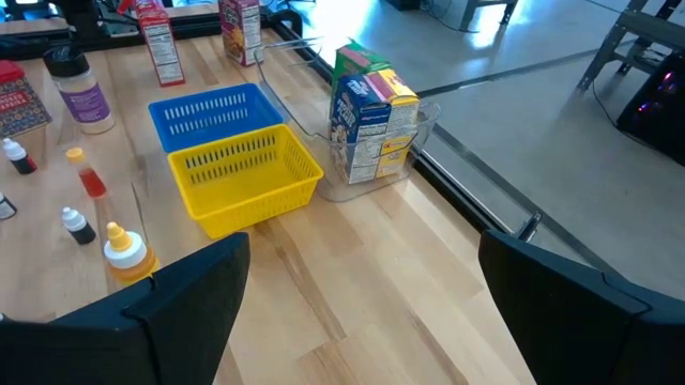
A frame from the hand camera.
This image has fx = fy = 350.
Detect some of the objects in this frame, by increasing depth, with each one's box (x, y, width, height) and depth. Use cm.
1. honey bottle: [104, 222, 57, 64]; 27.1 cm
2. small black dropper bottle: [62, 207, 34, 38]; 35.6 cm
3. blue cereal box: [331, 74, 61, 110]; 39.0 cm
4. red sauce bottle: [66, 148, 41, 50]; 41.7 cm
5. bottle with purple label: [44, 46, 71, 88]; 43.9 cm
6. yellow plastic basket: [168, 124, 155, 114]; 45.3 cm
7. green box: [331, 42, 61, 70]; 46.3 cm
8. blue plastic basket: [149, 83, 134, 70]; 50.1 cm
9. red and white carton: [118, 0, 67, 87]; 53.0 cm
10. red and white carton: [218, 0, 43, 66]; 61.1 cm
11. clear plastic bin: [255, 38, 185, 164]; 65.6 cm

